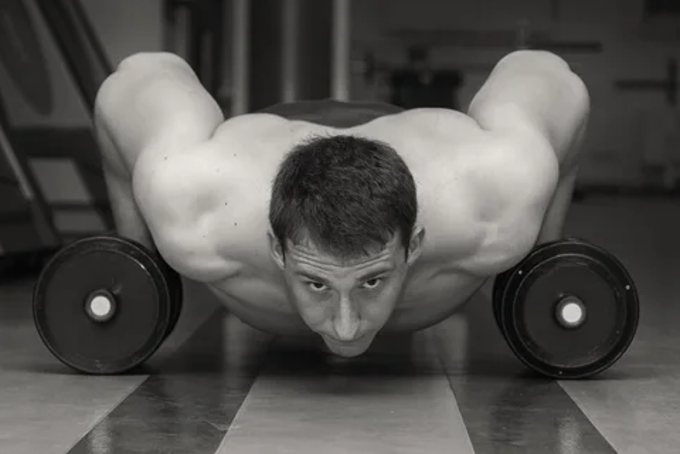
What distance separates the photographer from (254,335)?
348 centimetres

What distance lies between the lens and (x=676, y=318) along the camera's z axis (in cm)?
393

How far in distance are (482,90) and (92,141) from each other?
3.36 m

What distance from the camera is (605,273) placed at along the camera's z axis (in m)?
2.70

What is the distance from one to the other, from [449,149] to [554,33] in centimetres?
1175

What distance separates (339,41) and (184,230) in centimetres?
392

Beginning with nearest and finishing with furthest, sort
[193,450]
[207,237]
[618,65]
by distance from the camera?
[193,450] < [207,237] < [618,65]

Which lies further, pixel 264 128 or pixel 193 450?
pixel 264 128

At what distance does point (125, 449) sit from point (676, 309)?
99.2 inches

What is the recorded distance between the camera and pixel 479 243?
2.57 m

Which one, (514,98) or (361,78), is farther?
(361,78)

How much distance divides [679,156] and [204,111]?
38.5 feet

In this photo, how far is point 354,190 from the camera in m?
2.29

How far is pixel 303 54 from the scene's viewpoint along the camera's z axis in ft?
21.9

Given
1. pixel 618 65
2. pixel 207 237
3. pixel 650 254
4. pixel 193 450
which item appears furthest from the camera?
pixel 618 65

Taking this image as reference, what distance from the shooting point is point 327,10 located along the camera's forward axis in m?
6.50

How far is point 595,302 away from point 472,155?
44cm

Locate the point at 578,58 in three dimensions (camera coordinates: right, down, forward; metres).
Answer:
(2.62, -1.84, 13.96)

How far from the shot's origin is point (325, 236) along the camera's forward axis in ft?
7.43

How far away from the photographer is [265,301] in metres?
2.63

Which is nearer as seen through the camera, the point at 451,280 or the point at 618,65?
the point at 451,280

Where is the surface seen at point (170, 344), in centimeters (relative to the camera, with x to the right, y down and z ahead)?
(-44, 31, 333)

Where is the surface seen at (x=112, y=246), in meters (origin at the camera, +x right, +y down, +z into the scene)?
(-0.49, 0.04, 2.72)
